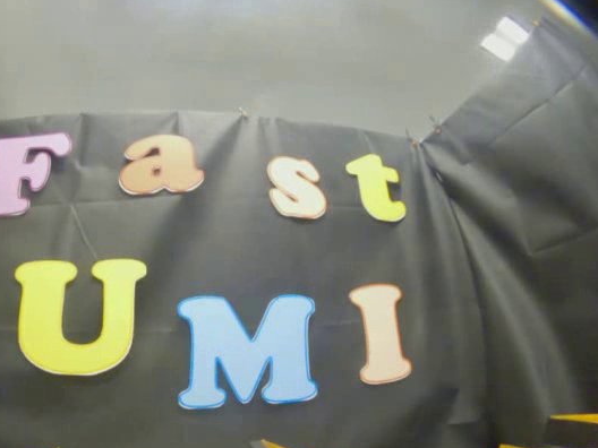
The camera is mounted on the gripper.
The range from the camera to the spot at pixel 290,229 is 1.13m.
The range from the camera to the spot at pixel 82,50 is 2.10m.
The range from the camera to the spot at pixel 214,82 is 2.59m.
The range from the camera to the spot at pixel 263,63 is 2.54m.
